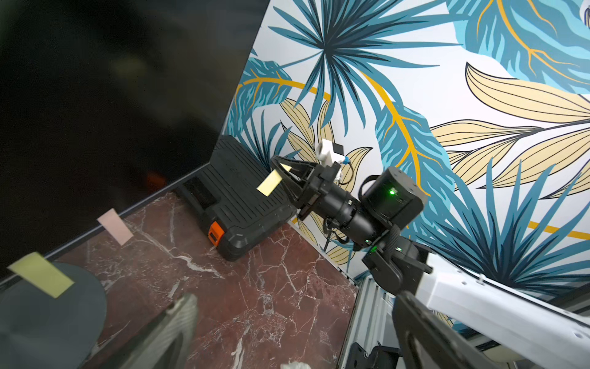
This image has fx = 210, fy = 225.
What's the distance from my viewpoint to the yellow sticky note @ (273, 180)?
A) 47.3 cm
B) 32.8 cm

B

What's the distance from my viewpoint to the pink sticky note @ (109, 219)?
A) 14.0 cm
B) 27.6 cm
C) 19.7 cm
D) 38.7 cm

B

How far left or right of the fingertips is the yellow sticky note @ (273, 180)?
A) right: 3.3 cm
B) left: 3.3 cm

B

Left or right: where is the pink sticky note @ (109, 219) relative to the jaws?
A) left
B) right

A

